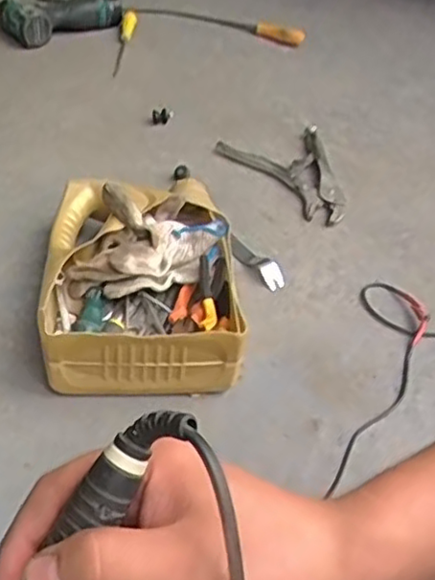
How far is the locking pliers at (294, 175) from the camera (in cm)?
96.0
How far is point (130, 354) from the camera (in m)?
0.711
